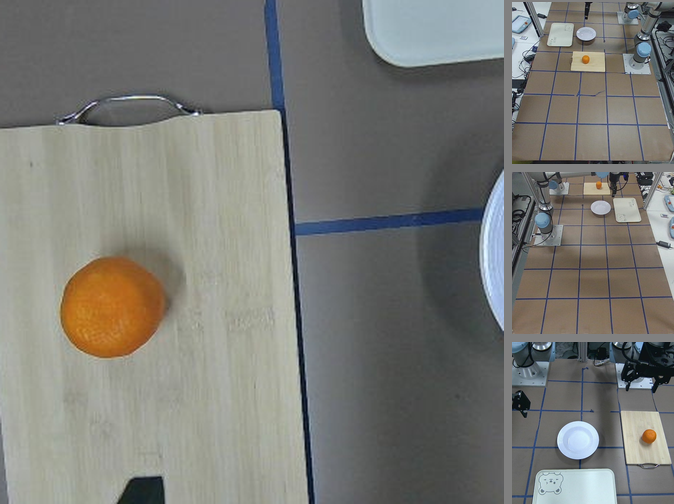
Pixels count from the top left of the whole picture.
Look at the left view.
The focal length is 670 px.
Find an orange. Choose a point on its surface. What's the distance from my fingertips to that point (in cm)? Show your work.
Where the fingertips would meet: pixel (363, 492), depth: about 16.0 cm
Orange: pixel (113, 308), depth: about 46.5 cm
Forward = object depth - fingertip depth = 46.5 - 16.0 = 30.5 cm
Right of the fingertips: about -15.0 cm
Down from the fingertips: about -1.9 cm
Total distance = sqrt(forward^2 + right^2 + down^2) = sqrt(30.5^2 + (-15.0)^2 + (-1.9)^2) = 34.0 cm
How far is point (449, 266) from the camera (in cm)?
54.0
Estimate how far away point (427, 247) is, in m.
0.539
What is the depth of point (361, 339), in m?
0.543
